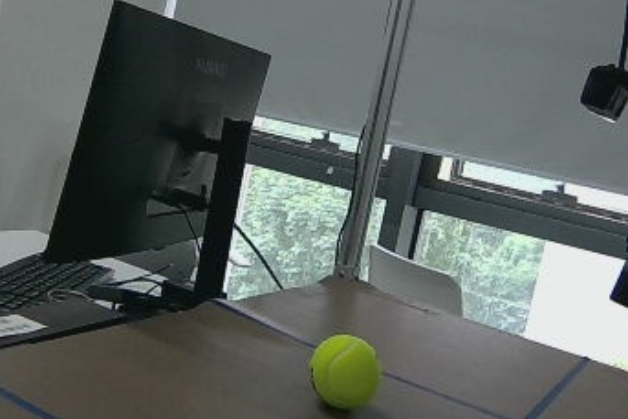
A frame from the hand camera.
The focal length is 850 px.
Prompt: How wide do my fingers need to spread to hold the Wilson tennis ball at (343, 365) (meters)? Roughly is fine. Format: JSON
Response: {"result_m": 0.06}

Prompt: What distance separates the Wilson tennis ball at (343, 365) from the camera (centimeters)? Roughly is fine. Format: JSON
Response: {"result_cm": 79}

